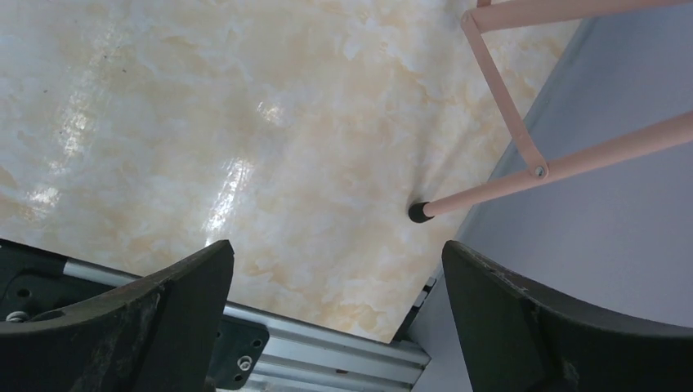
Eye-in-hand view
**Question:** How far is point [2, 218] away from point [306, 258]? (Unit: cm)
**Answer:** 22.2 cm

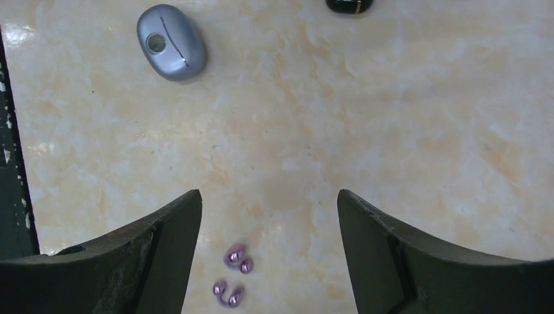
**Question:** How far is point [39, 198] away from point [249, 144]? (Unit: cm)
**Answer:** 20.3 cm

